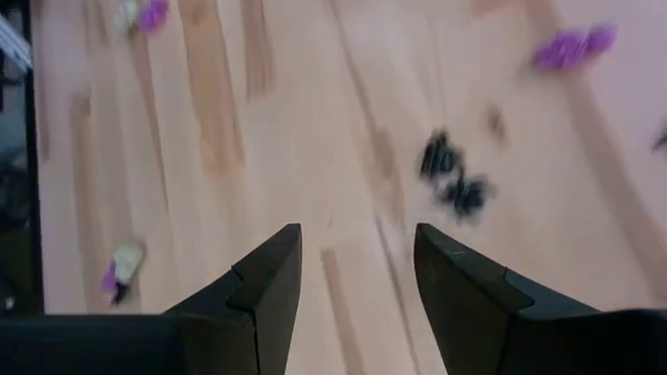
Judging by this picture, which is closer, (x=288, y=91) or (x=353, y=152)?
(x=353, y=152)

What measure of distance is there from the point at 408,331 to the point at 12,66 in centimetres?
54.0

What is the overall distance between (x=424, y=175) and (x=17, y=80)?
507 millimetres

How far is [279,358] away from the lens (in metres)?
0.08

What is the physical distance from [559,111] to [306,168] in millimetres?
155

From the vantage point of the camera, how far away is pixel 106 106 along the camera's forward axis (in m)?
0.34

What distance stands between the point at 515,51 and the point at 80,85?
1.357ft

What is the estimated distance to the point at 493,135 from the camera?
0.644 feet

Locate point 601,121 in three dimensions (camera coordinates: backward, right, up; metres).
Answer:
(-0.176, 0.138, 0.034)

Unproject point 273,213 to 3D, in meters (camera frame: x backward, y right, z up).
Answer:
(-0.250, -0.043, -0.019)

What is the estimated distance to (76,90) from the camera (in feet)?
1.21

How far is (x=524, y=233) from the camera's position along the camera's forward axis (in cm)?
18.5

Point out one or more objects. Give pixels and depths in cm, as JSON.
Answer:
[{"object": "purple trinket", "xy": [570, 46], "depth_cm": 17.7}]

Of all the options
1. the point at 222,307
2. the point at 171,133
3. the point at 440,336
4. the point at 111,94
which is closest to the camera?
the point at 222,307

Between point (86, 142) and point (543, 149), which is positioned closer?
point (543, 149)

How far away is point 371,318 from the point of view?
0.21m

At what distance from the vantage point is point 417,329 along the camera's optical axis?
0.20 metres

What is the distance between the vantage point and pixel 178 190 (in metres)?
0.29
